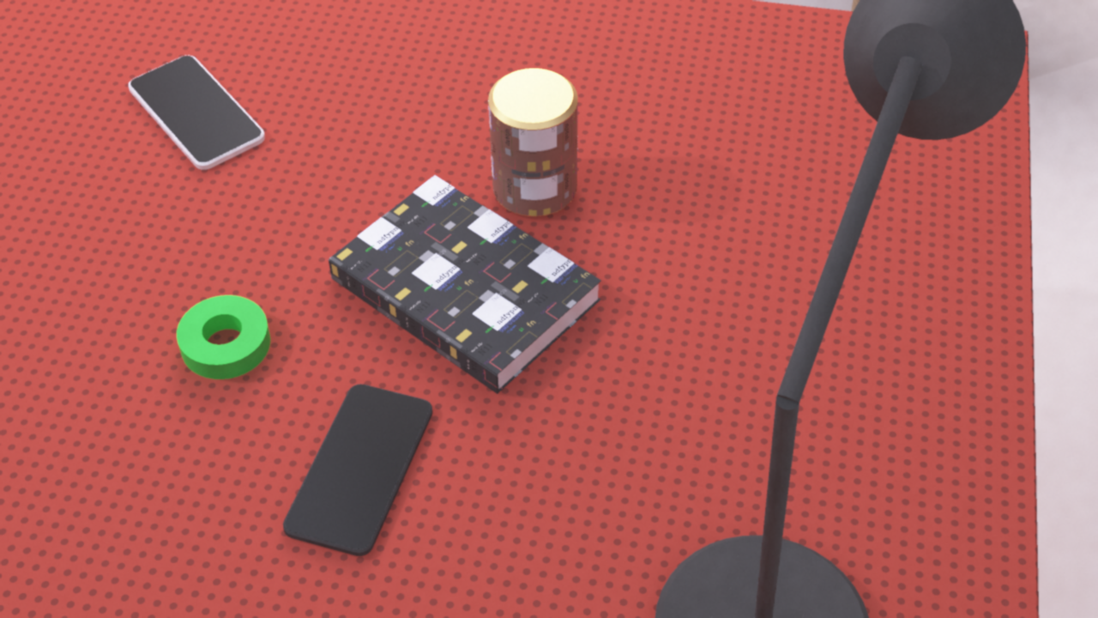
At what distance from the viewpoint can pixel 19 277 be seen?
4.259ft

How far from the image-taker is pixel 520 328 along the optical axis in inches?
48.28

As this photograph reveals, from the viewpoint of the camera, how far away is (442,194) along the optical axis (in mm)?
1323

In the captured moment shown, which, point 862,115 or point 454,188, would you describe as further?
point 862,115

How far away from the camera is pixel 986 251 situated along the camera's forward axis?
1309 mm

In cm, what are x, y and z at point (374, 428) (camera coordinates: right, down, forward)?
(-13.4, 9.2, 118.4)

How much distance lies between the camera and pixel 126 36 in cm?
149.9

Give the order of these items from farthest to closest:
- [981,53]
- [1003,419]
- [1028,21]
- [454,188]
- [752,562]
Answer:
[1028,21]
[454,188]
[1003,419]
[752,562]
[981,53]

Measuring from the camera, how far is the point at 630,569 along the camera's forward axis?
1.11 m

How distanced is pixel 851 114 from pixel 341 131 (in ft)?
1.53

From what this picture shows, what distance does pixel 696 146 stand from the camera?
1.39 metres

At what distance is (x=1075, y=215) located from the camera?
7.576ft

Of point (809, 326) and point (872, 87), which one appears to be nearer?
point (809, 326)

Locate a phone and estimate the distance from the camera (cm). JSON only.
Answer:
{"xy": [358, 470], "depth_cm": 116.0}

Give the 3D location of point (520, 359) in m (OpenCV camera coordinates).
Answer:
(-0.023, 0.040, 1.220)

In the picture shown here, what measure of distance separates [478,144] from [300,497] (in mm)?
401

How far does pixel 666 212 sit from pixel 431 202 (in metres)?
0.20

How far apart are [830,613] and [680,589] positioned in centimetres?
10.4
